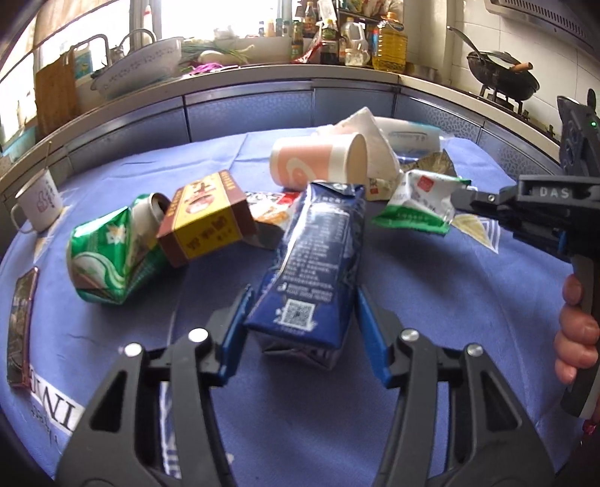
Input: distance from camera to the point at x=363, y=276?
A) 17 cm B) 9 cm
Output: A
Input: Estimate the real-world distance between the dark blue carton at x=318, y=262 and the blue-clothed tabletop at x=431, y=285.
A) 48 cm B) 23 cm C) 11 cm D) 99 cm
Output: C
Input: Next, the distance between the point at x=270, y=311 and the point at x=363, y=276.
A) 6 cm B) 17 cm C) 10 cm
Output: C
